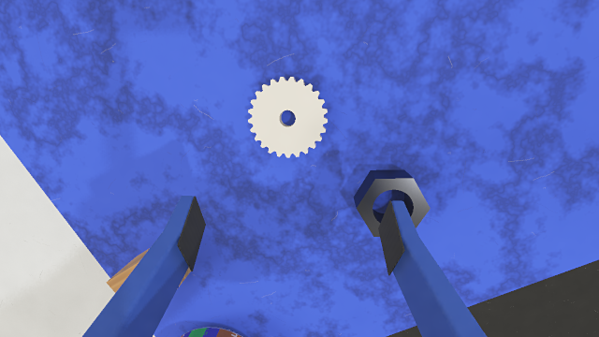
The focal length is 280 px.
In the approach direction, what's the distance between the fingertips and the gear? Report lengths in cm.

6.9

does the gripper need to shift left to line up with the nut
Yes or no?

No.

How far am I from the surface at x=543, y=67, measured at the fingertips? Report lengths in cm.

16.9

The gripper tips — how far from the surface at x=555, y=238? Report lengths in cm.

18.5

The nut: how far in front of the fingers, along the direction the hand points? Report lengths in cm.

3.2

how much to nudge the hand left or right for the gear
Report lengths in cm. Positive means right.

-1.3

